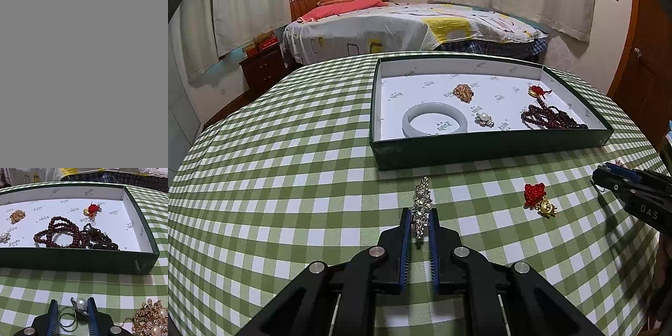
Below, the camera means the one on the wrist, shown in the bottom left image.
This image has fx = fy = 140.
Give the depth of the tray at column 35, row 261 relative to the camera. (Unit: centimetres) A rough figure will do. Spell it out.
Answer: fifteen centimetres
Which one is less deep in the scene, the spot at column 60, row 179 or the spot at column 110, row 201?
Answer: the spot at column 110, row 201
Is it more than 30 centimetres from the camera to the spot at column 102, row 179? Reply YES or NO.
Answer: YES
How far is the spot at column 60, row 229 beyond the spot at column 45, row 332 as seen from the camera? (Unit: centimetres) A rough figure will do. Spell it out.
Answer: fourteen centimetres
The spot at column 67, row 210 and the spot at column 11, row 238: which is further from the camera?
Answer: the spot at column 67, row 210
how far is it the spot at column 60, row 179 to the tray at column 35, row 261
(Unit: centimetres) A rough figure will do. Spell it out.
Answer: forty-four centimetres
